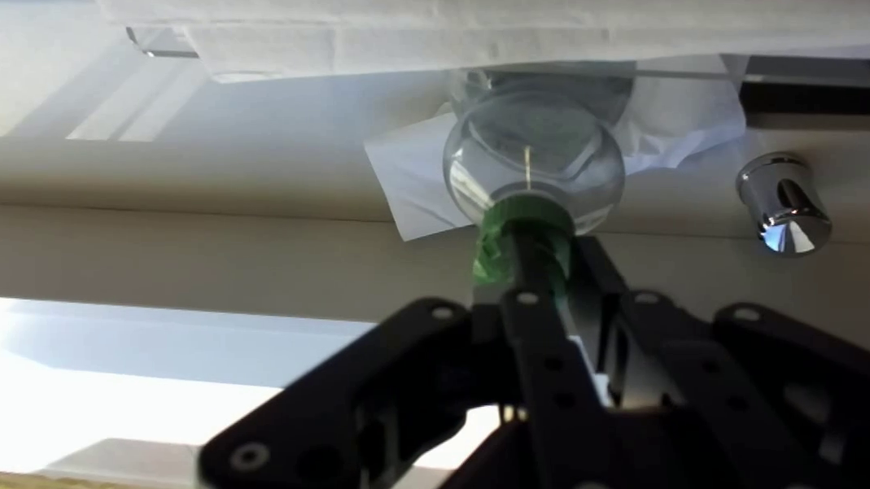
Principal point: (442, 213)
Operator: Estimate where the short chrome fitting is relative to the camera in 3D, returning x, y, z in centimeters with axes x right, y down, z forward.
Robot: (21.6, -0.4, 37.3)
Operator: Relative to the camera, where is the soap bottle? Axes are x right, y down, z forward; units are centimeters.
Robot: (2.9, -1.9, 19.5)
